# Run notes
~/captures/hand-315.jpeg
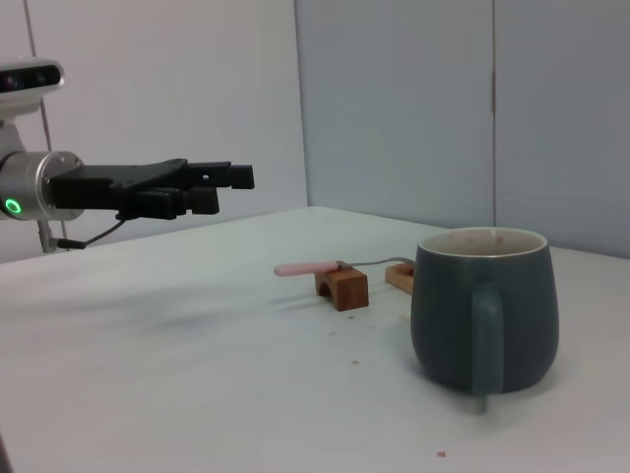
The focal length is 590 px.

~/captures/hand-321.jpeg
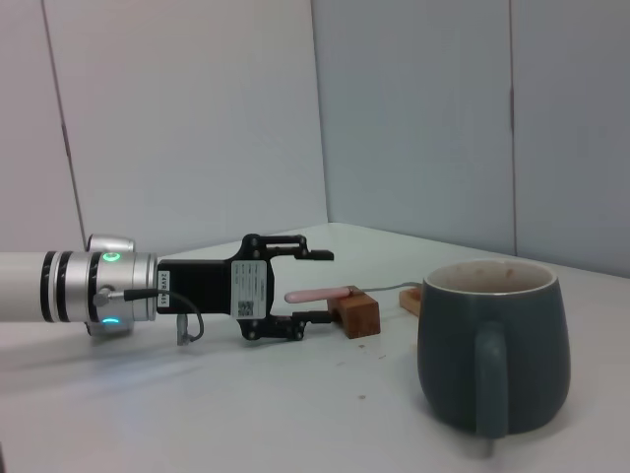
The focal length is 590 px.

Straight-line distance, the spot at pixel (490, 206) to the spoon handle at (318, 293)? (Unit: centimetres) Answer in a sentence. I get 32.4 centimeters.
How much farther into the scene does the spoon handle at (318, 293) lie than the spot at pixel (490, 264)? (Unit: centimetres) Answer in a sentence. Depth difference is 13.9 centimeters.
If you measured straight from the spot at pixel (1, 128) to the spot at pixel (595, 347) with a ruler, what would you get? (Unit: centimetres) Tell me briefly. 74.4 centimeters
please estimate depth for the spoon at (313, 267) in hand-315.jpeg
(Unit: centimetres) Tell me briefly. About 54.2 centimeters.
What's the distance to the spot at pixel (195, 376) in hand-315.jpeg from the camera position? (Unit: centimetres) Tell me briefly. 41.8 centimeters or so.
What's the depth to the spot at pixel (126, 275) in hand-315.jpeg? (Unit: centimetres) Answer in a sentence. The camera is 70.2 centimeters from the spot at pixel (126, 275) in hand-315.jpeg.
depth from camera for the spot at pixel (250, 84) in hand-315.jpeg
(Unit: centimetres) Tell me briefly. 97.3 centimeters.
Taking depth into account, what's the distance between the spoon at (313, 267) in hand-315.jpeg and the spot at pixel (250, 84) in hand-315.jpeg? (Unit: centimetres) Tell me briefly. Best guess: 52.2 centimeters.
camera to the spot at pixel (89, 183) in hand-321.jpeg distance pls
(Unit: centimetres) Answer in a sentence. It's 85.2 centimeters away.
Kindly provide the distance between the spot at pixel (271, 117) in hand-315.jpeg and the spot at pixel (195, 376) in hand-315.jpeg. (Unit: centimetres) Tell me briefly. Best guess: 65.8 centimeters.
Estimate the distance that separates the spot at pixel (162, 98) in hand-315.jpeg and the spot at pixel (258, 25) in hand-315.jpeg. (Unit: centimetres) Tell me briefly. Straight line: 20.2 centimeters.
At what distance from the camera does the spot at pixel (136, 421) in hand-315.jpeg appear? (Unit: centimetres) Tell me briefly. 36.4 centimeters, roughly.
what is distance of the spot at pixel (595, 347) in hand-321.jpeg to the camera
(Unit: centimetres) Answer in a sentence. It's roughly 45.9 centimeters from the lens.
